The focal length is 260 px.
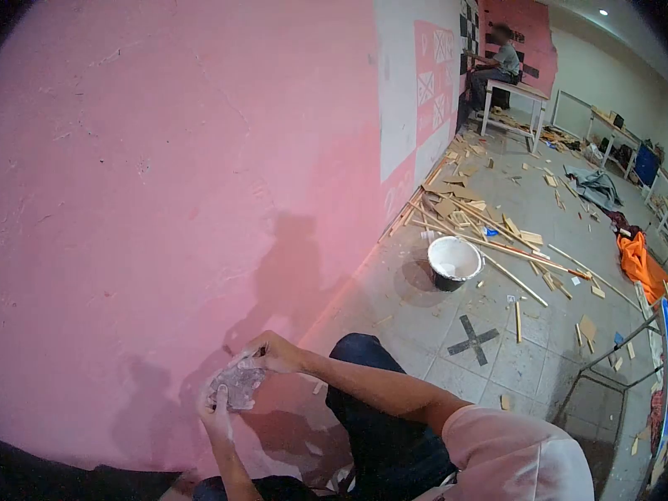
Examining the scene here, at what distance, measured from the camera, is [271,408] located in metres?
0.997

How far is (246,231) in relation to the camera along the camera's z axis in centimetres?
69.2

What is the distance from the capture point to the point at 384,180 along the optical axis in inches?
54.04

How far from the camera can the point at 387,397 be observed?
15.20 inches

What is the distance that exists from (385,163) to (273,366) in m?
1.169

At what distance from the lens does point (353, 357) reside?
1.697 feet

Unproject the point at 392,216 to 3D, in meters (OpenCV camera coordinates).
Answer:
(0.391, -0.229, 1.686)

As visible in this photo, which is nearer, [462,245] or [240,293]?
[240,293]

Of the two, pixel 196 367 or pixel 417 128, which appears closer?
pixel 196 367

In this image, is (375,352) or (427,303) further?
(427,303)

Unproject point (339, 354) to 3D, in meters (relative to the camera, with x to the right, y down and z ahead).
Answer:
(0.012, 0.234, 0.544)

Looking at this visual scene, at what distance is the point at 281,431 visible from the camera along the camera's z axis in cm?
102.2

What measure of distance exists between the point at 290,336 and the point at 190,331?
57.4 centimetres

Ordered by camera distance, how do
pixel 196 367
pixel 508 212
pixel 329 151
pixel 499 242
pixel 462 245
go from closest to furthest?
pixel 196 367, pixel 329 151, pixel 462 245, pixel 499 242, pixel 508 212

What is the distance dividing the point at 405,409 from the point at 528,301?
4.283 ft

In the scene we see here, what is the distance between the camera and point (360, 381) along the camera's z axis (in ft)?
1.350

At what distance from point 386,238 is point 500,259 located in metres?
0.795

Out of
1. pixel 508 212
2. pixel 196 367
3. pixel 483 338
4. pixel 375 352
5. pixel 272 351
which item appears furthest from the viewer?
pixel 508 212

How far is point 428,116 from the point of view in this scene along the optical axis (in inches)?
63.90

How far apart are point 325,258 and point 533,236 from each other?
1.591 meters

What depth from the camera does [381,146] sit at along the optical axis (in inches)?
46.72

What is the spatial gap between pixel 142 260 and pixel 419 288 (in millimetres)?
1308

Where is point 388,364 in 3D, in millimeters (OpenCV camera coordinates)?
(118, 244, 500)
